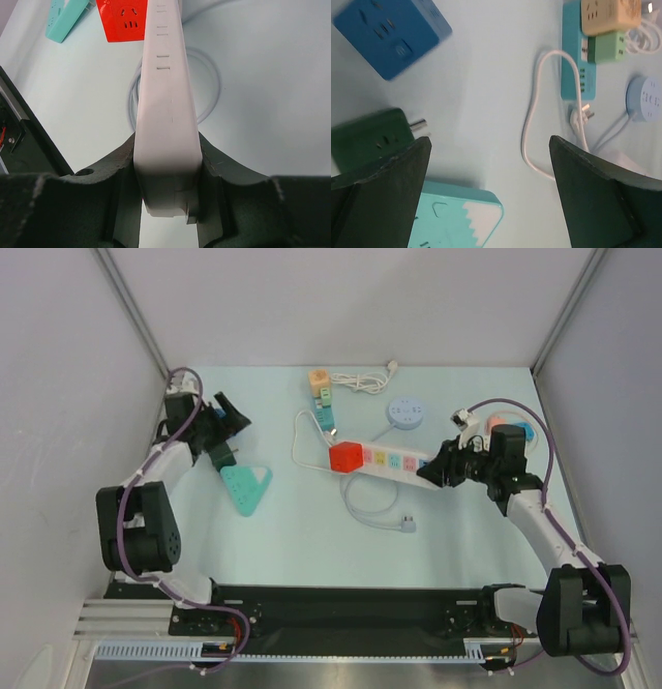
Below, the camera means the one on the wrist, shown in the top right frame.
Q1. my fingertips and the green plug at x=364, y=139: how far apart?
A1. 9.2 centimetres

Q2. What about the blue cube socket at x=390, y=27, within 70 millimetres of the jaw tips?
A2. no

